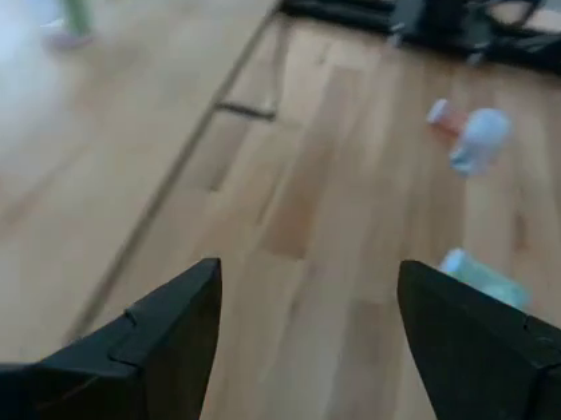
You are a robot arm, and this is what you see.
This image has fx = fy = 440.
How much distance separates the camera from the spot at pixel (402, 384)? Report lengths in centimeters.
30.4 cm from the camera.
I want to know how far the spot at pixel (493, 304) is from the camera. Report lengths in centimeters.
Close to 8.1 cm.
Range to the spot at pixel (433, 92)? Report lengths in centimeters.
Roughly 50.5 cm.
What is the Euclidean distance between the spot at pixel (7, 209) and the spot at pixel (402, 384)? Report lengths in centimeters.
Somewhere around 26.6 cm.
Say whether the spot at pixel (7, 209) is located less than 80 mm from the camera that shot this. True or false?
false
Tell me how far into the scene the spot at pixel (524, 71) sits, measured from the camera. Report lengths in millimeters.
547 mm from the camera.
